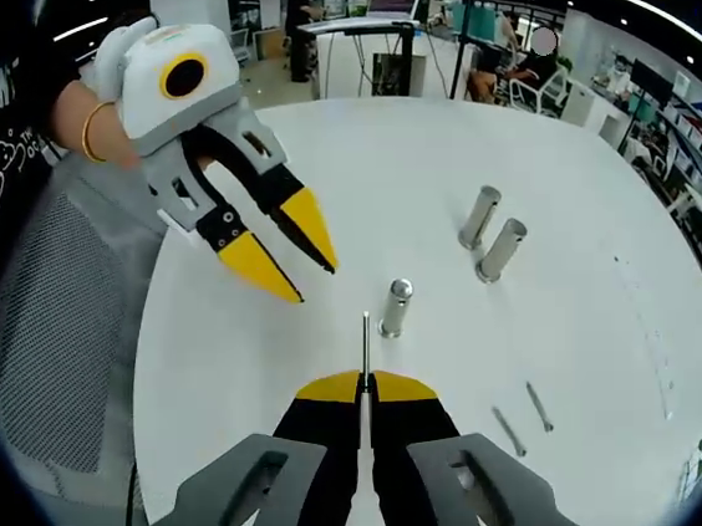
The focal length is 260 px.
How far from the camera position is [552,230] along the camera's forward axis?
256 mm

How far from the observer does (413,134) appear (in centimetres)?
37.3

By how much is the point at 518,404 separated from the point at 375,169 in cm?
29.6

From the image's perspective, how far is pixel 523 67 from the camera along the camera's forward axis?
1362 millimetres

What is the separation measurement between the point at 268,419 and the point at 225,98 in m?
0.213

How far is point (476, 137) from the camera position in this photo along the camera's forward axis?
1.250ft

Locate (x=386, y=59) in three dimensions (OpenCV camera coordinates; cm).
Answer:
(28.8, -166.7, 167.2)

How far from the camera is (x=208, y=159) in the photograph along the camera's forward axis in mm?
152

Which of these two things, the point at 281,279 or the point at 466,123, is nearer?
the point at 281,279

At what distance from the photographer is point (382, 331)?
19.5 centimetres

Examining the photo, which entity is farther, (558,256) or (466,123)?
(466,123)

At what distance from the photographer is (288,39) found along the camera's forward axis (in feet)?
8.954

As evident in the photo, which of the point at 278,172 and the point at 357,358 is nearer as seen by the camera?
the point at 278,172

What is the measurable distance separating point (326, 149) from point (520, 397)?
36.4cm

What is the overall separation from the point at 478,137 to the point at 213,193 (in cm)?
42.9

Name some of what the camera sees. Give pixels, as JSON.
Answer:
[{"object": "cotter pin", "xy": [364, 343]}]

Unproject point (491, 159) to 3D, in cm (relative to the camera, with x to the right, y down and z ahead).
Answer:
(21.3, -15.6, 33.9)

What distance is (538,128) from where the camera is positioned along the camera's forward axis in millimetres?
449
